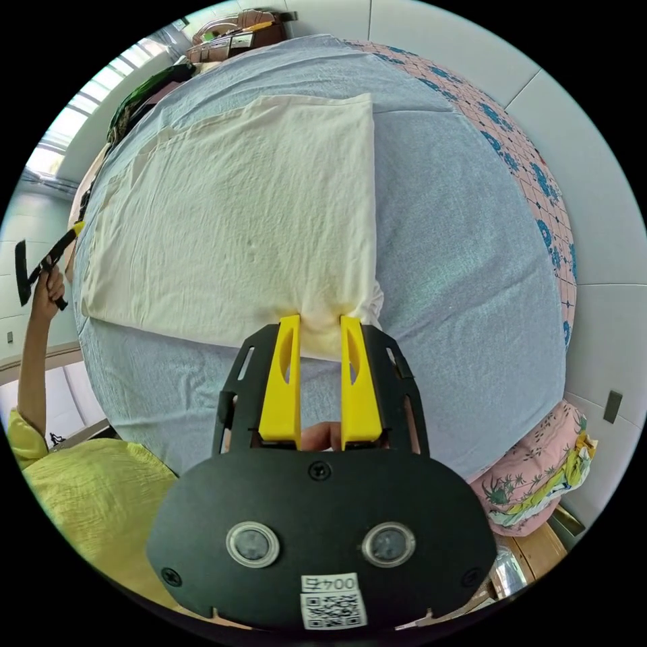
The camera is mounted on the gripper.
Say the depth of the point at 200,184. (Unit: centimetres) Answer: Approx. 17 centimetres.
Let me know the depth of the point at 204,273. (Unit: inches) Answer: Approx. 7 inches.
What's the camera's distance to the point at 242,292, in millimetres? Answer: Approx. 179 millimetres.
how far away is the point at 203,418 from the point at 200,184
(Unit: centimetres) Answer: Approx. 31 centimetres.
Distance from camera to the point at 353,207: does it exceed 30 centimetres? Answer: Nope.
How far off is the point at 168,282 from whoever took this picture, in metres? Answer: Approx. 0.18 metres.
